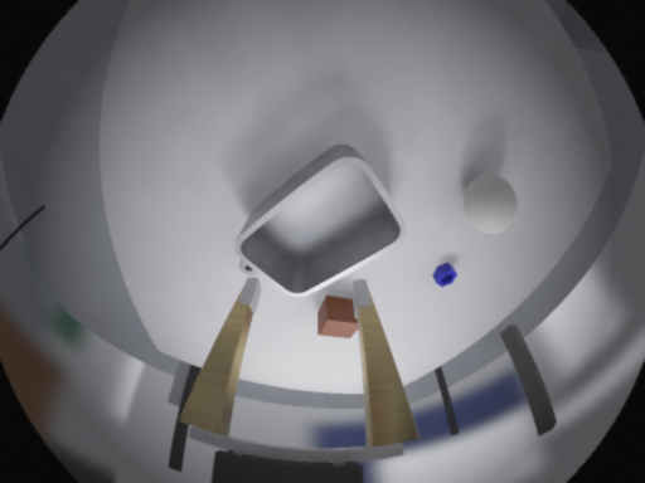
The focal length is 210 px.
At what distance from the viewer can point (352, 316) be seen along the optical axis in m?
0.285

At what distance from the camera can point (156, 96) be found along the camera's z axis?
5.38 inches

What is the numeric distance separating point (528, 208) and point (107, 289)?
2.753 meters

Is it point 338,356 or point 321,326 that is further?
point 338,356

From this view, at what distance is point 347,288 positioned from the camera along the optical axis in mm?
299

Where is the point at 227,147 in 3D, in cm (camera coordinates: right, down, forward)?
(-9.3, -9.2, 18.1)

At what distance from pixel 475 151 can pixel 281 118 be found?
0.684 ft

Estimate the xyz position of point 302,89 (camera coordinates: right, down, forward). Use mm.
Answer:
(-17, -133, 153)

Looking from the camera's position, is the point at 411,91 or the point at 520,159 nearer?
the point at 411,91

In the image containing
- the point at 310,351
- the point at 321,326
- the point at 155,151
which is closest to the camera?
the point at 155,151

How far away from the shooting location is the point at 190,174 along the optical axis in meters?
0.193

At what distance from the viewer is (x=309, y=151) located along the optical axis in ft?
0.617

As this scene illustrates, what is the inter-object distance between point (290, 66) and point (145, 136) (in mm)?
175

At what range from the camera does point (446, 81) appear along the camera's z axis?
14.0 cm

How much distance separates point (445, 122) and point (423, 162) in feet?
0.165

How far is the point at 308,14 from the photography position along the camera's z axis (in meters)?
0.108

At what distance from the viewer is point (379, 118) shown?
16.9 cm
